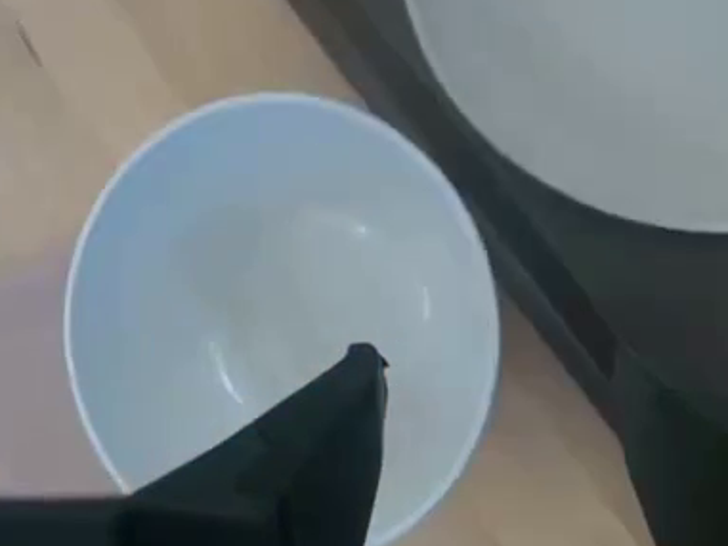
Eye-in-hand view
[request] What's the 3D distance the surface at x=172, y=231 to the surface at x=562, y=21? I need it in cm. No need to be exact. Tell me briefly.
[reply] Estimated: 17 centimetres.
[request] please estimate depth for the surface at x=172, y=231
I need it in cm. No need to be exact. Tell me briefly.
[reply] 25 centimetres, roughly.
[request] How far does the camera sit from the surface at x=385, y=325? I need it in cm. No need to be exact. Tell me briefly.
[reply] Roughly 26 centimetres.
